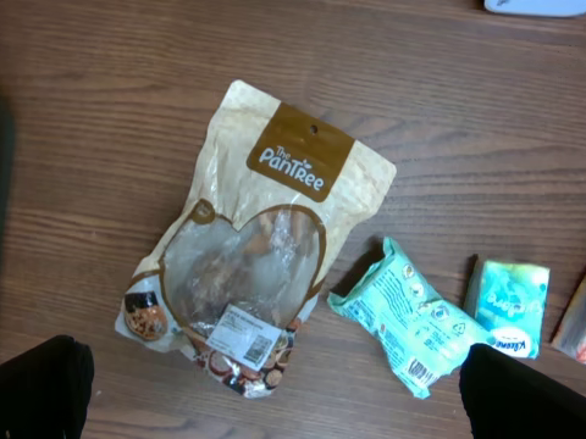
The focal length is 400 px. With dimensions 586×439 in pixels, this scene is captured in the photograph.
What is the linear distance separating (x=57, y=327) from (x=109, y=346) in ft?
0.162

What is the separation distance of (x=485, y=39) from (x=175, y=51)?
0.262 m

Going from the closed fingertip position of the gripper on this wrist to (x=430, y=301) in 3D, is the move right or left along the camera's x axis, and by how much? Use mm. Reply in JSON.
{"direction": "right", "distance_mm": 115}

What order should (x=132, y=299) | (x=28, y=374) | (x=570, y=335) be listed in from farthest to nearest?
(x=570, y=335) → (x=132, y=299) → (x=28, y=374)

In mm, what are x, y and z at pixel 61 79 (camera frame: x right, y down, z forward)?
(-202, -122, 334)

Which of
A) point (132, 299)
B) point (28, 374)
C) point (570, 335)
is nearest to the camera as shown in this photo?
point (28, 374)

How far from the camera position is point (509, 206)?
0.341 m

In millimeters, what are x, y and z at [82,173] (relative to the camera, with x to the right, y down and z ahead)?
(-184, -40, 336)

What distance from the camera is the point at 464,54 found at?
33.9 centimetres

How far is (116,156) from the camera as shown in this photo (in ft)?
1.103

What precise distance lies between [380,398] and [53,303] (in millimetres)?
298

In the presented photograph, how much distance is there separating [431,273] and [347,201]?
0.323ft

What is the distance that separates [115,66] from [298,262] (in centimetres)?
23.1

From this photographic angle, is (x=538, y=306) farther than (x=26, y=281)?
No

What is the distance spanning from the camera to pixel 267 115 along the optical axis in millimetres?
322

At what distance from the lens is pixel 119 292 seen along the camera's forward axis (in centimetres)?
33.9

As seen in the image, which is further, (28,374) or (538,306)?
(538,306)

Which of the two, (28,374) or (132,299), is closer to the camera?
(28,374)

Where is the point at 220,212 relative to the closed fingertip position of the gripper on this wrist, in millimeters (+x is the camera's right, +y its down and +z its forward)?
(-53, -39, 222)

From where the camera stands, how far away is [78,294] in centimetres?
33.9

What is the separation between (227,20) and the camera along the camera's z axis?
0.335 m

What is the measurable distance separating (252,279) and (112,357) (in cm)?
15.0

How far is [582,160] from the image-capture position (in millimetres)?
342

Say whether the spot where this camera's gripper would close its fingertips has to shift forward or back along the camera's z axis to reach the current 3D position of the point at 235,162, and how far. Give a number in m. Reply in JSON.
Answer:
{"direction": "forward", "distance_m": 0.216}

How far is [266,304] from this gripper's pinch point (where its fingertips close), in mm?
217

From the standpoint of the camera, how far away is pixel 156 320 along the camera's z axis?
0.303 m

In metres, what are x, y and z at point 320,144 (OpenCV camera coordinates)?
(0.021, -0.060, 0.318)
